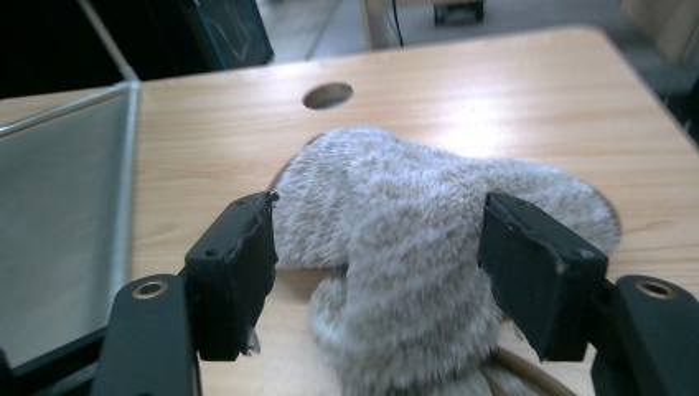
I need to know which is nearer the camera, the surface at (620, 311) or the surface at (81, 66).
The surface at (620, 311).
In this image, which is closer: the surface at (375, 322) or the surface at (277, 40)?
The surface at (375, 322).
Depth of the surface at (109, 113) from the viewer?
42.6 cm.
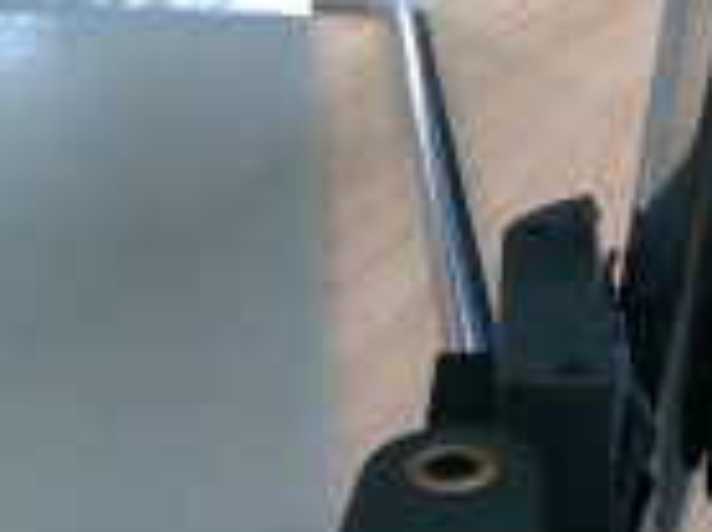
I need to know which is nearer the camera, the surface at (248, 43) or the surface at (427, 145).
The surface at (427, 145).
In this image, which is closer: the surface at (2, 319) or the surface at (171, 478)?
The surface at (171, 478).
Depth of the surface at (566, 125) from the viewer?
29.7 cm.
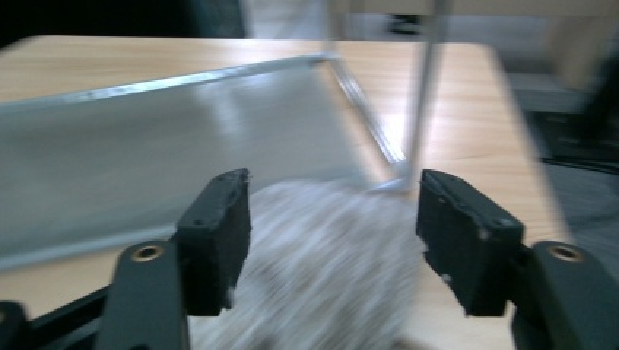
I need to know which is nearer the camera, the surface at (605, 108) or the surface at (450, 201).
The surface at (450, 201).
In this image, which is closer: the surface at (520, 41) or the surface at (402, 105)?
The surface at (402, 105).
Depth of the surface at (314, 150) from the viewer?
30.8 cm.
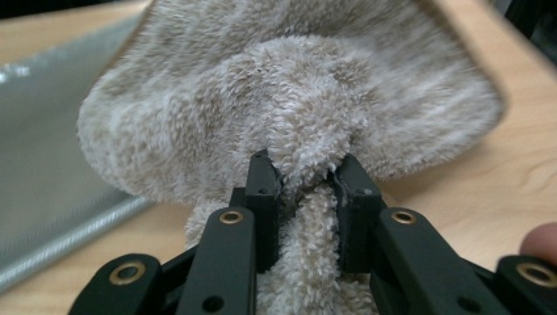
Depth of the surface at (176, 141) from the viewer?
11.9 cm.
